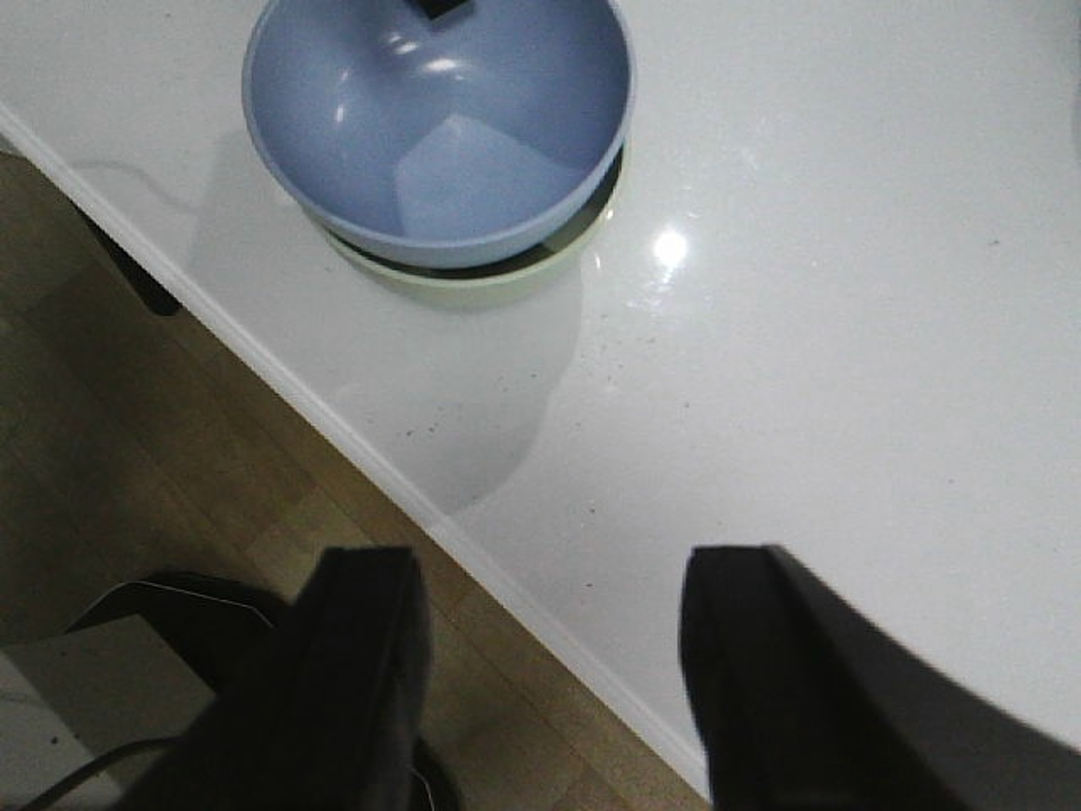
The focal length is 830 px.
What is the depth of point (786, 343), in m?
0.365
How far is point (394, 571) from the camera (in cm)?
9.9
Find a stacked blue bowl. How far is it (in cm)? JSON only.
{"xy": [441, 119], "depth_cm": 36.9}
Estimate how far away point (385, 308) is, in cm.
36.2
